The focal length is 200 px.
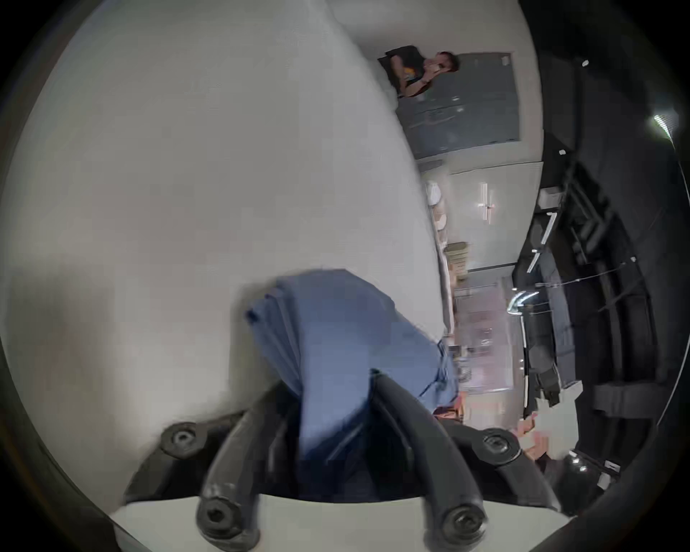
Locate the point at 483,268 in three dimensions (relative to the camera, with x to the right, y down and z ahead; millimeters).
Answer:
(4072, -209, 5147)

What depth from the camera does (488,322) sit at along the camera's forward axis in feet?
17.888

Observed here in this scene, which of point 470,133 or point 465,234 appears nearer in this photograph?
point 470,133

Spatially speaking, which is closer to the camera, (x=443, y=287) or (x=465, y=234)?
(x=443, y=287)

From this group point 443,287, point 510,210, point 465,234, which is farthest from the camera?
point 465,234

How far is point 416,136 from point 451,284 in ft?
13.426

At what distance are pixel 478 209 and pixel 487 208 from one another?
0.643 feet

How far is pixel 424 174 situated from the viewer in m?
2.700

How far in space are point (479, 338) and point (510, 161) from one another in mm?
5327

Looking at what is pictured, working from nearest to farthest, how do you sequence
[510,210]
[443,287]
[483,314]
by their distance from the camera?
[443,287] → [510,210] → [483,314]

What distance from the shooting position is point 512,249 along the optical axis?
416.9 cm

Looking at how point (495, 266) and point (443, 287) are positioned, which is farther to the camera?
point (495, 266)

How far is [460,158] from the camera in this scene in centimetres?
252.1

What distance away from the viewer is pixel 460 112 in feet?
6.104

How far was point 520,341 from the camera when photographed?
4105mm

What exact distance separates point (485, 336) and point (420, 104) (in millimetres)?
6400

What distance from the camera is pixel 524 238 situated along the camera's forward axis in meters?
3.708

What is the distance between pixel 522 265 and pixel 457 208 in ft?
10.479

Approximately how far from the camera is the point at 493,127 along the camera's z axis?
188.2 cm

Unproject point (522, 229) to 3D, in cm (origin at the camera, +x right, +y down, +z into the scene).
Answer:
(410.1, -107.1, 347.8)

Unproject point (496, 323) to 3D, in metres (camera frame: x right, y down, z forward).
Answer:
(4.725, 1.503, 5.172)

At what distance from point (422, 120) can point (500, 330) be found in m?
5.984

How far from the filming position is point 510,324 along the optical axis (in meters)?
4.673
